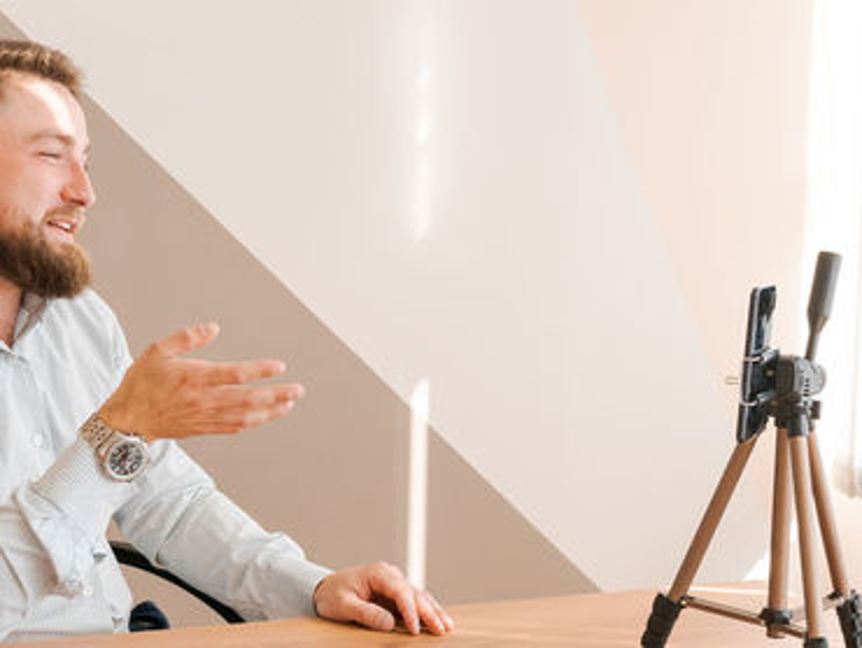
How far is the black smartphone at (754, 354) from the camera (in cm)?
154.9
